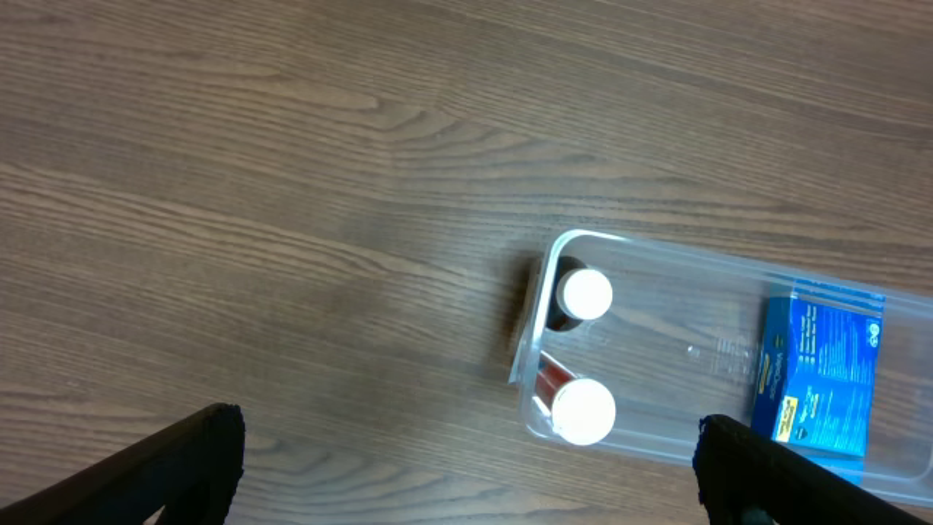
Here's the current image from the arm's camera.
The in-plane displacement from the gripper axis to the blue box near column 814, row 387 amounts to 26.7 cm right and 17.2 cm down.
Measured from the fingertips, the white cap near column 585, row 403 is 16.7 cm away.
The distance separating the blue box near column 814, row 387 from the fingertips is 38.3 cm.
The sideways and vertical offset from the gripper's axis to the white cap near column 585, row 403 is 6.1 cm right and 10.1 cm down.
